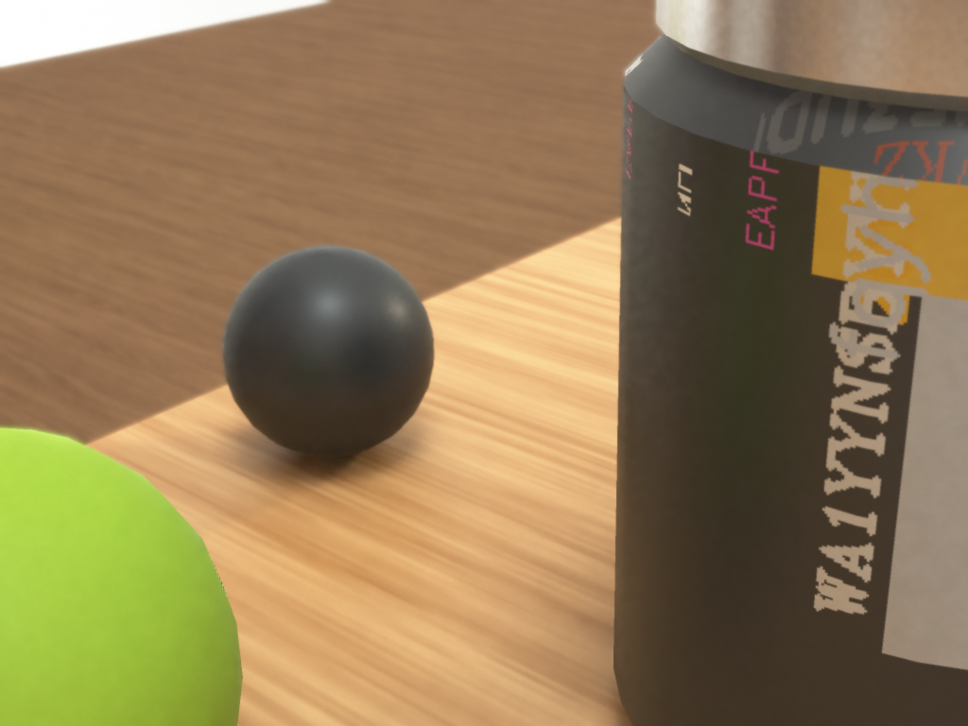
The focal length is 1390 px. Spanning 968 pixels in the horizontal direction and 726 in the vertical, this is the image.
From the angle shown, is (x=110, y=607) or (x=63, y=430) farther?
(x=63, y=430)

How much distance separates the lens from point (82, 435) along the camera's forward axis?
85.39 inches

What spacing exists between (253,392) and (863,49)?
14.8 centimetres

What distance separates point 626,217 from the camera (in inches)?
6.42

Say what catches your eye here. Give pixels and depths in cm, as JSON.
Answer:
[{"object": "ball", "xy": [328, 351], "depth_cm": 24.3}]

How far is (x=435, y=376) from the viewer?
29.9 cm

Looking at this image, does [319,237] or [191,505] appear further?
[319,237]

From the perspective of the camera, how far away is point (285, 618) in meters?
0.22

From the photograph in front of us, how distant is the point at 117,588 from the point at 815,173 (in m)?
0.08

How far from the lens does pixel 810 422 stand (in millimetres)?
139

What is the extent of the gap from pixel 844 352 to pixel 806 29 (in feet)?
0.10

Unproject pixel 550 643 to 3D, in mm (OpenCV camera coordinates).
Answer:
(10, 42, 210)

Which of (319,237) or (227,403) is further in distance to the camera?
(319,237)

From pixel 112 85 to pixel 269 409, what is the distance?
441.8 centimetres

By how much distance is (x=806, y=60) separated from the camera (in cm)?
13.1

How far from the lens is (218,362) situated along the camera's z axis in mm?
2413

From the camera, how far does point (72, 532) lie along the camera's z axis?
0.462ft

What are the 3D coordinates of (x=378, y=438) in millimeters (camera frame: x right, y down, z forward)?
(-19, 14, 257)
